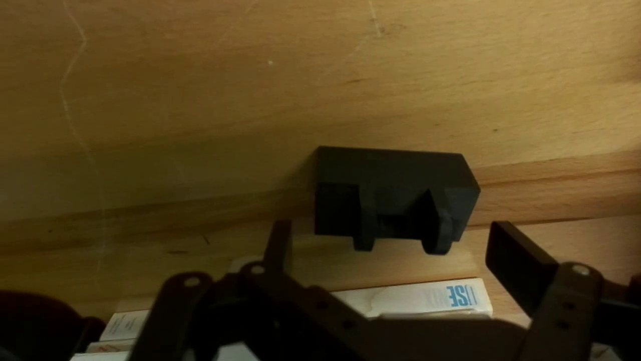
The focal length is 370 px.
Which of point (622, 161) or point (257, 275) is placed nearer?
point (257, 275)

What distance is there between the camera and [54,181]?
0.692ft

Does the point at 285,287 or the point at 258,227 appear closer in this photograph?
the point at 285,287

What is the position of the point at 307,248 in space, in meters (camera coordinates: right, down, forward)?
(-0.010, 0.044, 0.245)

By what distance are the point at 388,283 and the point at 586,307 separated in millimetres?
183

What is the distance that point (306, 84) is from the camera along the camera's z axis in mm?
171

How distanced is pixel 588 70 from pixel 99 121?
0.766ft

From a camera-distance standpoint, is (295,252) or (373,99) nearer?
(373,99)

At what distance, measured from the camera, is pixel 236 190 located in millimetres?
213

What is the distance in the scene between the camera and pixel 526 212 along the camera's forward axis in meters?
0.221

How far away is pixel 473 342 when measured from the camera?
8.7cm

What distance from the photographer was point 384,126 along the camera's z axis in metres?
0.185

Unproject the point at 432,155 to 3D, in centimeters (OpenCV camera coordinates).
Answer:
(5.8, -1.4, 19.1)

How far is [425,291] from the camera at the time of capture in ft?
0.865

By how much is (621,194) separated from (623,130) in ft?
0.156

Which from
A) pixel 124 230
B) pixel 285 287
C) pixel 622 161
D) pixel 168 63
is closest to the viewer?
pixel 285 287

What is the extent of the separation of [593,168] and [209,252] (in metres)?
0.237

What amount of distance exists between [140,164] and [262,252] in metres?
0.095

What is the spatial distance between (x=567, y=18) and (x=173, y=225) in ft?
0.762

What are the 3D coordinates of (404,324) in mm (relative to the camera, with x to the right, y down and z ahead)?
(21, 36, 94)

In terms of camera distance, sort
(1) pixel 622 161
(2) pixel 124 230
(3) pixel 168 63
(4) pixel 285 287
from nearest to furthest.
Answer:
(4) pixel 285 287 → (3) pixel 168 63 → (1) pixel 622 161 → (2) pixel 124 230

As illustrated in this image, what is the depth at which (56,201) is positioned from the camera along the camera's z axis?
0.725ft

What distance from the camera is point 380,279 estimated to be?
266 mm
